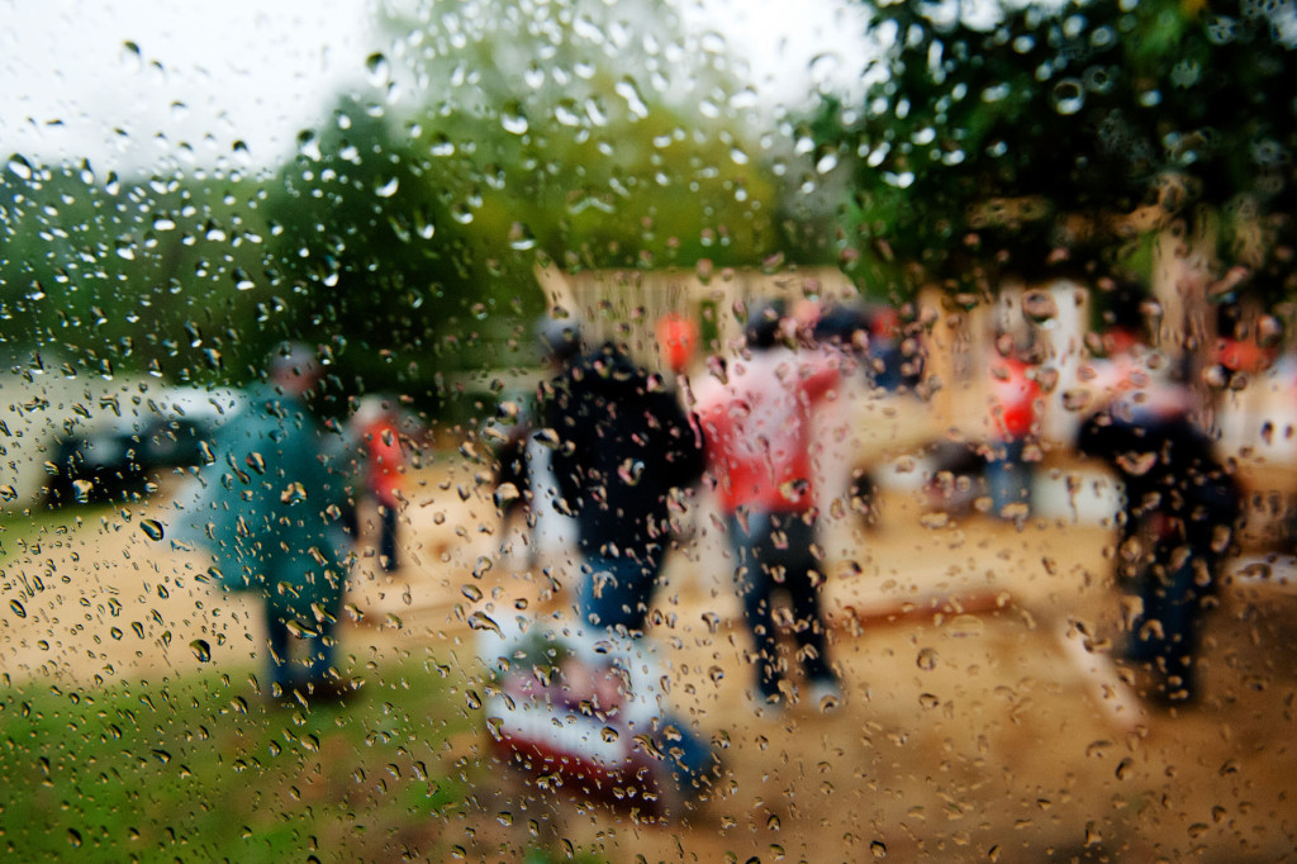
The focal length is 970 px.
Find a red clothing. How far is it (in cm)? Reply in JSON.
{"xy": [765, 428], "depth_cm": 407.4}
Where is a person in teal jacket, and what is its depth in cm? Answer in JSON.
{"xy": [279, 523], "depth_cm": 499.5}
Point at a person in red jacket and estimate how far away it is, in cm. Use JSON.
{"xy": [770, 493], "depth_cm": 413.0}
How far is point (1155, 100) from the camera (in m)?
3.42
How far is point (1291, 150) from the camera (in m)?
3.29
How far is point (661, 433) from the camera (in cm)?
424.1
